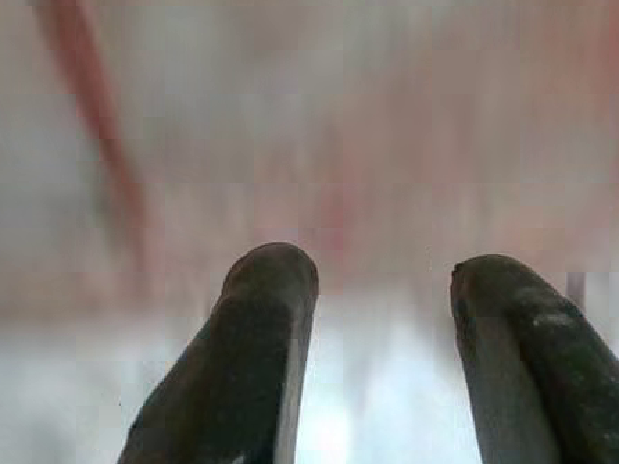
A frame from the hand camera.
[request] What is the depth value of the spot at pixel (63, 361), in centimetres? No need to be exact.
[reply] Around 82cm.
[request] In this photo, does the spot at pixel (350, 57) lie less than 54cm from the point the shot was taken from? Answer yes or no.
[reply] Yes.
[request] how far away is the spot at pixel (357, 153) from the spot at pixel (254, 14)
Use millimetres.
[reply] Around 107mm.
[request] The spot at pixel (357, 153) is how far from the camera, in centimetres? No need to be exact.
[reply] Around 29cm.
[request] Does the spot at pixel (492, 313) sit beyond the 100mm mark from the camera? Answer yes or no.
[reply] No.
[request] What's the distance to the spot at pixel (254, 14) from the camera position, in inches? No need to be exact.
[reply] Around 8in.
